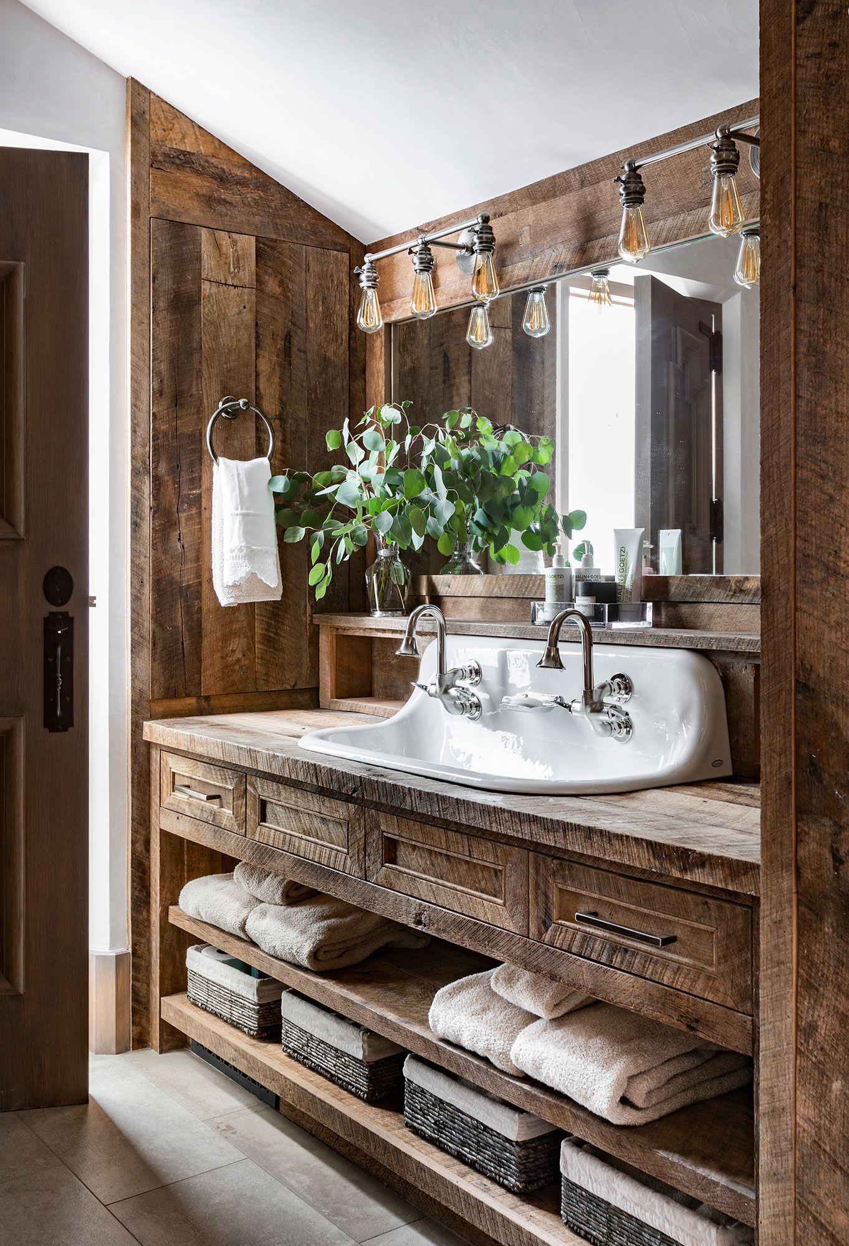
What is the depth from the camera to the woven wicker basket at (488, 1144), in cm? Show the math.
Edge pixels: (404, 1117), (559, 1168)
Real span across the view ≈ 23.7 cm
Span in pixels = sqrt((559 - 404)^2 + (1168 - 1117)^2) = 163 px
Focal length ≈ 1130 px
Distance = focal length * real span / span in pixels = 1130 * 23.7 / 163 = 164.3 cm
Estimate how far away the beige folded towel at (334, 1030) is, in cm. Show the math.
Edge pixels: (281, 994), (398, 1053)
Real span across the view ≈ 22.9 cm
Span in pixels = sqrt((398 - 281)^2 + (1053 - 994)^2) = 131 px
Distance = focal length * real span / span in pixels = 1130 * 22.9 / 131 = 197.5 cm
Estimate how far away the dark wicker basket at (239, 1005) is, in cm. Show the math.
Edge pixels: (187, 993), (281, 1022)
Real span across the view ≈ 19.9 cm
Span in pixels = sqrt((281 - 187)^2 + (1022 - 993)^2) = 98 px
Distance = focal length * real span / span in pixels = 1130 * 19.9 / 98 = 229.5 cm
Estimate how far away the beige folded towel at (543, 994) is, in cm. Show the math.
Edge pixels: (492, 970), (583, 1006)
Real span across the view ≈ 13.6 cm
Span in pixels = sqrt((583 - 492)^2 + (1006 - 970)^2) = 98 px
Distance = focal length * real span / span in pixels = 1130 * 13.6 / 98 = 156.8 cm
